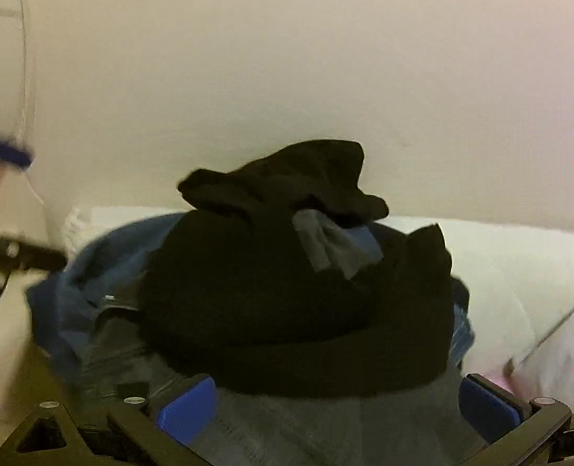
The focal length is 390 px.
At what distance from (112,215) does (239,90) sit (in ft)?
0.878

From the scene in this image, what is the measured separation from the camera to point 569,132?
682mm

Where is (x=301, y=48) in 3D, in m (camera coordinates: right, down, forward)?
(0.016, -0.289, 0.566)

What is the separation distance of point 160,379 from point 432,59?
62.2 centimetres

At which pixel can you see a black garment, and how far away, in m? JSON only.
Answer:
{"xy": [292, 298], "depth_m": 0.333}

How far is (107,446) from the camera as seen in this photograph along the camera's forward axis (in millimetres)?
74

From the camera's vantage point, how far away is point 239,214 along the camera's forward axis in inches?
14.98

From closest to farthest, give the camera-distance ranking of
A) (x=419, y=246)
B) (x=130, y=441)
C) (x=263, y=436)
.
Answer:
(x=130, y=441) < (x=263, y=436) < (x=419, y=246)

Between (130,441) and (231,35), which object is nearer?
(130,441)

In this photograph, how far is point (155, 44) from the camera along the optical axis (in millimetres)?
530

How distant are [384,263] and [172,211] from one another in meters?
0.384

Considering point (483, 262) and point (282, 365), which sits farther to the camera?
point (483, 262)

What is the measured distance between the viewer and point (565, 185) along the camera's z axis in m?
0.734

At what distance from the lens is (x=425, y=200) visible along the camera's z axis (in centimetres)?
69.7

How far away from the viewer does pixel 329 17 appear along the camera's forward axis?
1.806ft

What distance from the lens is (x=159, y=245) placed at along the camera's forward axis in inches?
15.88

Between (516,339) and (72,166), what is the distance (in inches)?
32.43

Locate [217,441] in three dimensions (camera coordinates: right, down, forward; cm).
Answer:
(-5.9, 16.4, 27.9)
